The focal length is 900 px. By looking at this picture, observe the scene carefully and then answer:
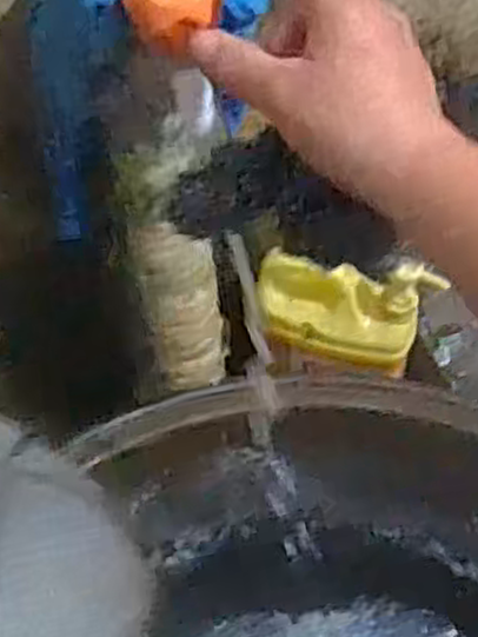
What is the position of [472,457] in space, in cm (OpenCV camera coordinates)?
(20.6, 12.2, 77.0)

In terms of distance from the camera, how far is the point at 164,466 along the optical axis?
74.1 centimetres

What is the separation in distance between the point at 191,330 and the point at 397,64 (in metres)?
0.355

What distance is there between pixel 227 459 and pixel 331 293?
0.169 metres

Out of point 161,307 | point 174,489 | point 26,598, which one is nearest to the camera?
point 26,598

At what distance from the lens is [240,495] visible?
771 millimetres

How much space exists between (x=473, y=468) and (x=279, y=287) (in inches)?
9.21

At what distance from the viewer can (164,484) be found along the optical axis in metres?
0.745

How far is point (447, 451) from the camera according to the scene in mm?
782

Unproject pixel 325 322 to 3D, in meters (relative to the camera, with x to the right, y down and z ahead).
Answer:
(0.077, 0.003, 0.789)

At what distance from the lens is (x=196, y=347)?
70.6 centimetres

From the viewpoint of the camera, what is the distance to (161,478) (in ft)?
2.439

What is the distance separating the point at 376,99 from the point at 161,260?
0.941 ft

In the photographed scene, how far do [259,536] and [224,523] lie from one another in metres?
0.039

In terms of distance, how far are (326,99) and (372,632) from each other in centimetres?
55.6

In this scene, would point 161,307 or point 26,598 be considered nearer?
point 26,598

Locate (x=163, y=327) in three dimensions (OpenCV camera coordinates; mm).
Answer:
(-56, 8, 676)

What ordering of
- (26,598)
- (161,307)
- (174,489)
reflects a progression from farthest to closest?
(174,489)
(161,307)
(26,598)

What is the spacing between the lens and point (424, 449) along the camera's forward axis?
794mm

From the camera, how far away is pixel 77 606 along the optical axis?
1.331ft

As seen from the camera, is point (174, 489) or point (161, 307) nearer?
point (161, 307)

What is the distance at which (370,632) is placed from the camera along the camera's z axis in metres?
0.771
